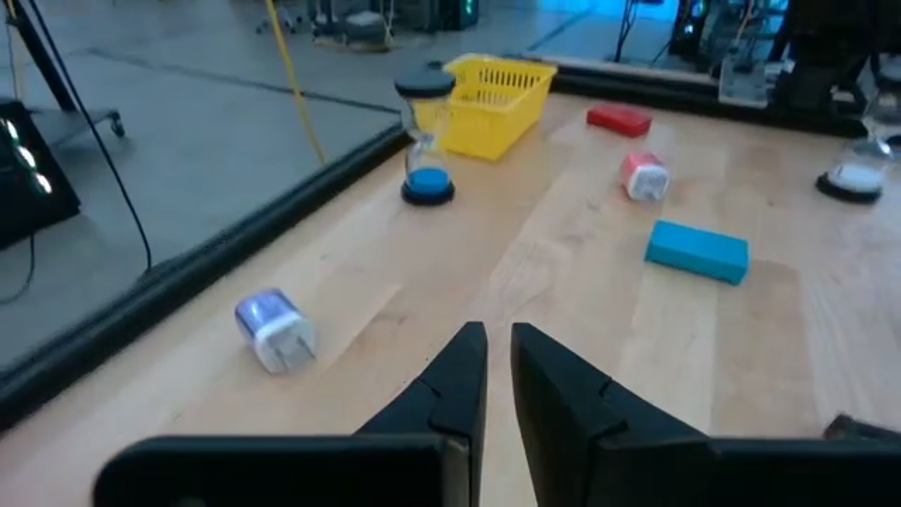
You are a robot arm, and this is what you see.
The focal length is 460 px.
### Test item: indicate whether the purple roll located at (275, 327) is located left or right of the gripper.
left

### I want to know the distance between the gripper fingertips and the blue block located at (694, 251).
24.7 centimeters

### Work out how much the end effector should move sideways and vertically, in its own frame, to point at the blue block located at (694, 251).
right 15.0 centimeters, down 4.4 centimeters

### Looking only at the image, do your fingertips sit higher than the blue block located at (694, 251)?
no

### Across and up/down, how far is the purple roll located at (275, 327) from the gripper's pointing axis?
left 10.2 centimeters, down 5.7 centimeters

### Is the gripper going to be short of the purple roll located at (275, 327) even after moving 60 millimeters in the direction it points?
yes

